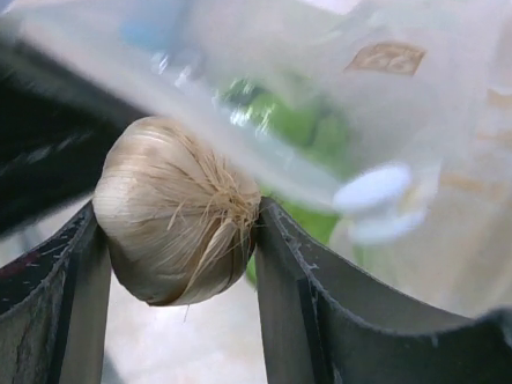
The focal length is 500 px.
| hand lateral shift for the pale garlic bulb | left by 0.1 in |
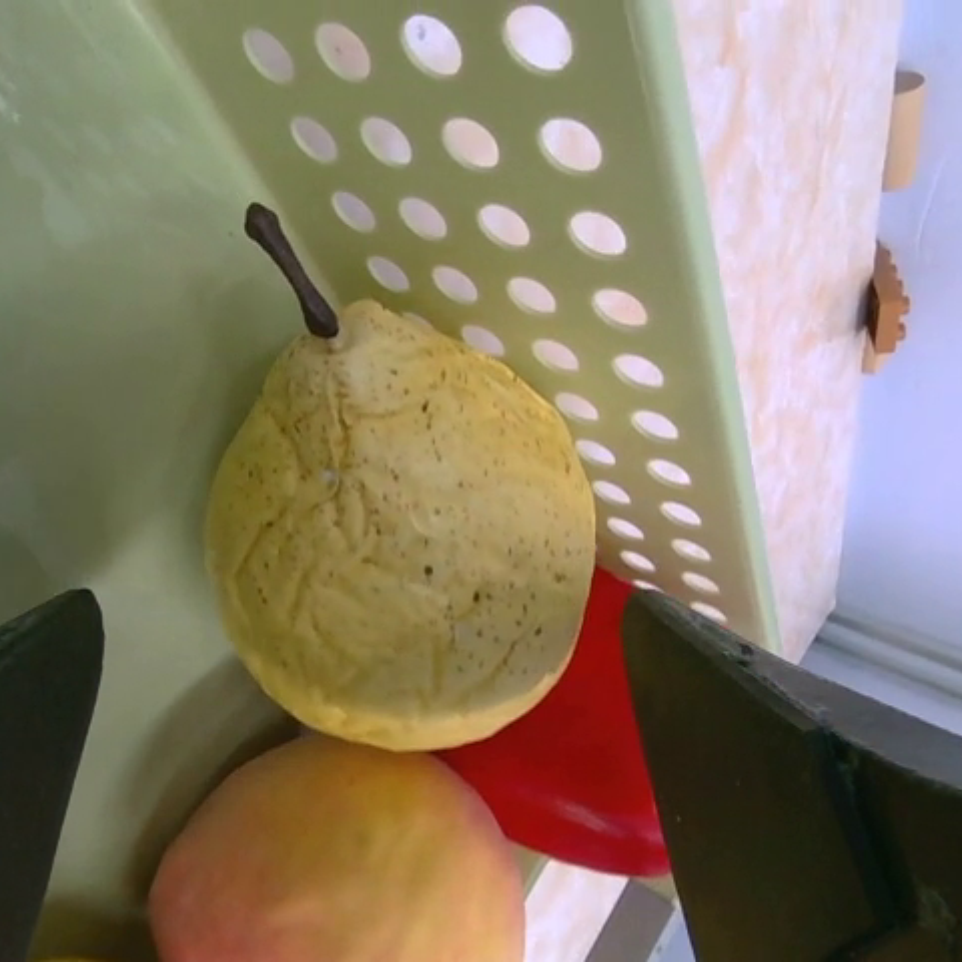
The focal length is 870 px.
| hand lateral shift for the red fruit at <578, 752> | right by 1.8 in |
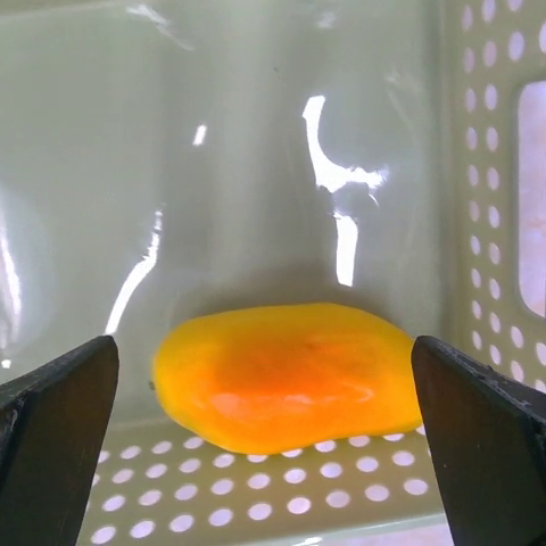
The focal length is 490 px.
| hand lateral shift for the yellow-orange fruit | right by 0.4 in |
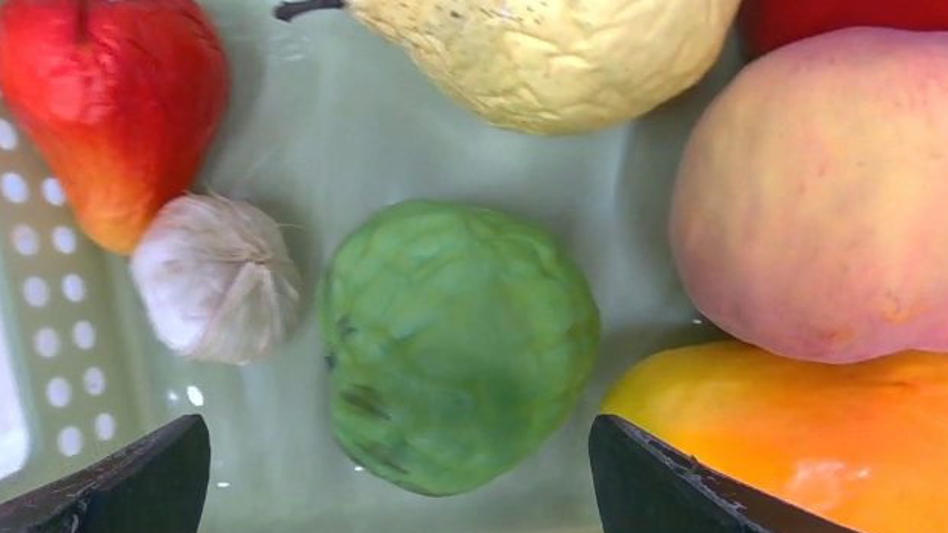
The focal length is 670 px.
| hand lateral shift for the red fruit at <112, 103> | left by 2.8 in |
